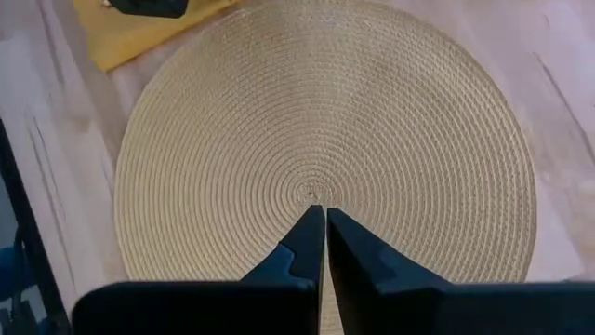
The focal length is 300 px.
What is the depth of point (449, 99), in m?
0.261
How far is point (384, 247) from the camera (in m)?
0.071
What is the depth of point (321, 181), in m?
0.269
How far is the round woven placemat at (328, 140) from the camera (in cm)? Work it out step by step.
True size ~ 36.4 cm
Endpoints: (123, 138), (525, 142)
Size in pixels = sqrt((525 - 123)**2 + (142 - 138)**2) = 402 px
Depth = focal length * true size / size in pixels = 300 * 36.4 / 402 = 27.2 cm
